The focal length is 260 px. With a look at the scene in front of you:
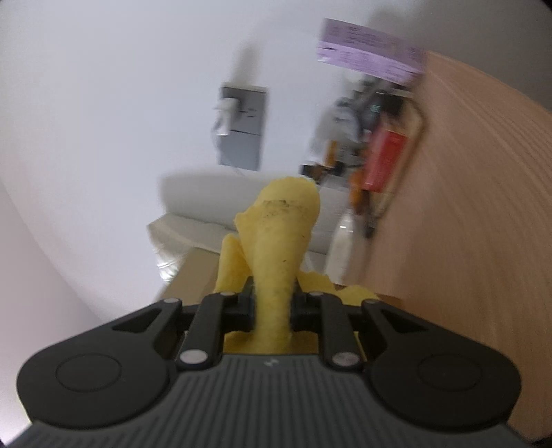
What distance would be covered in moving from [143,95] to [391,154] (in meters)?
0.479

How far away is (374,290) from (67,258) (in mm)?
1589

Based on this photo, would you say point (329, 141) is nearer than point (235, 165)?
Yes

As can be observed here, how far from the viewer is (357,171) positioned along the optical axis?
0.354 m

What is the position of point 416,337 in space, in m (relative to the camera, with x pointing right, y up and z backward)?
(0.041, -0.032, -0.061)

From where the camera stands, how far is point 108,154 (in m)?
0.566

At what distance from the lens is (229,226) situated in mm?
633

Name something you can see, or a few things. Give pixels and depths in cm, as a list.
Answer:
- yellow cloth (276, 255): 10.8 cm

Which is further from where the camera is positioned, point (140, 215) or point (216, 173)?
point (140, 215)

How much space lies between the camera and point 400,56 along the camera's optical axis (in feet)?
0.705

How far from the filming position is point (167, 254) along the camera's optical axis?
23.89 inches

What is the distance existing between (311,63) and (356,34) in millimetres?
148

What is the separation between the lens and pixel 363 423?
3.6 cm

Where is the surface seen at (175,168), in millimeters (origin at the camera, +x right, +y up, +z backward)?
(-221, 133, -553)

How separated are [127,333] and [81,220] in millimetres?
1042

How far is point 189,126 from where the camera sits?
0.477 metres

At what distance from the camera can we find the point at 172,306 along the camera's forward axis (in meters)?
0.081

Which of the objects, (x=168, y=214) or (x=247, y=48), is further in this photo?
(x=168, y=214)
